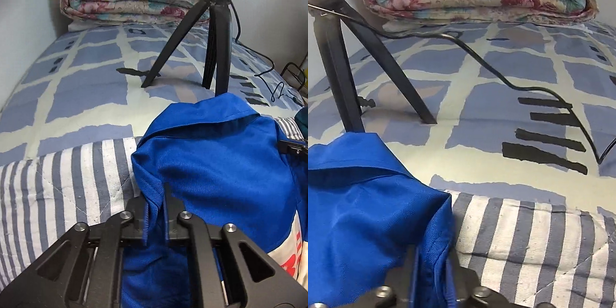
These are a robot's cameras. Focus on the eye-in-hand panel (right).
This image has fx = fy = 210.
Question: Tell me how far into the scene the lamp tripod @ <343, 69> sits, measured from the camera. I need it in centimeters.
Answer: ~14.7 centimeters.

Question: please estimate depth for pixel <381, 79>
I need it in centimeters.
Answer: ~34.2 centimeters.

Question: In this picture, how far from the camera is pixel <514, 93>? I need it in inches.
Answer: ~10.0 inches.

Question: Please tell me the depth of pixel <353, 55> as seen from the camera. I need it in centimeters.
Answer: ~55.1 centimeters.

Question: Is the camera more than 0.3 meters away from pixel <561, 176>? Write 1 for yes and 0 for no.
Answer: 0

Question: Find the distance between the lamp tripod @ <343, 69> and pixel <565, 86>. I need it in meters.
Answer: ~0.265 meters.

